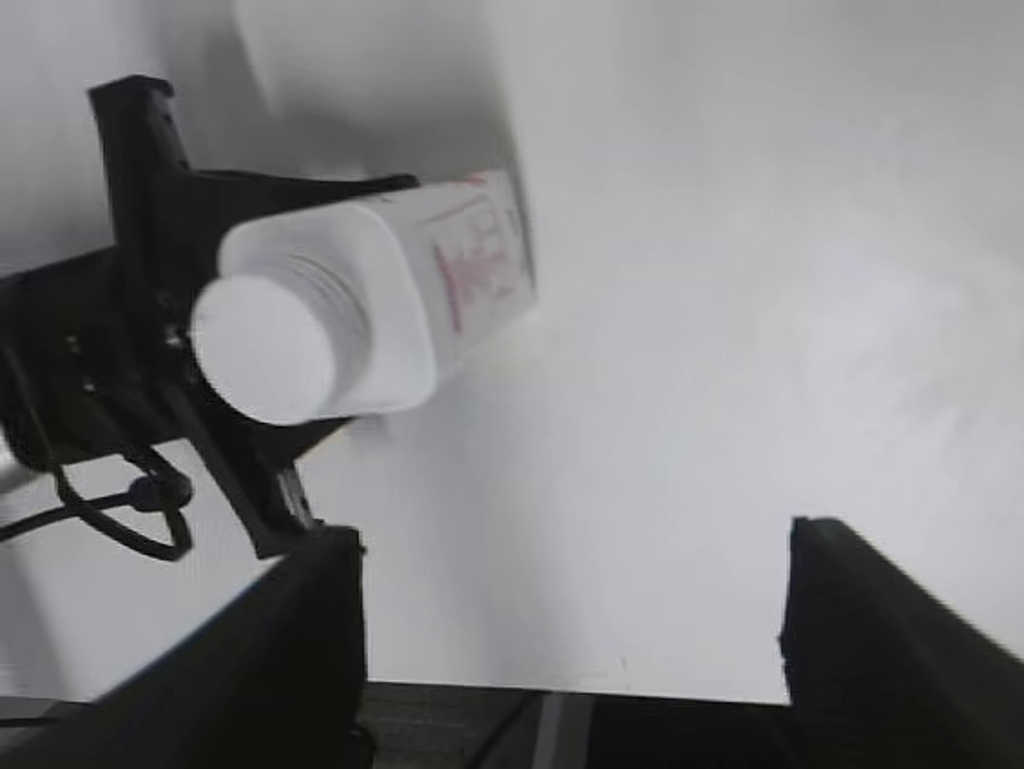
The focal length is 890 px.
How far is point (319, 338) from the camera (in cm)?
20.8
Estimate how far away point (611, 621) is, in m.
0.36
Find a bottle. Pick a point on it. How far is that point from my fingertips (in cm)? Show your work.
Where the fingertips would meet: pixel (575, 589), depth: about 12.1 cm
Bottle: pixel (345, 307), depth: about 21.8 cm
Ahead = object depth - fingertip depth = 21.8 - 12.1 = 9.7 cm
Right of the fingertips: about -5.7 cm
Down from the fingertips: about -4.9 cm
Total distance = sqrt(ahead^2 + right^2 + down^2) = sqrt(9.7^2 + (-5.7)^2 + (-4.9)^2) = 12.3 cm
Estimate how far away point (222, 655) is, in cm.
8.5
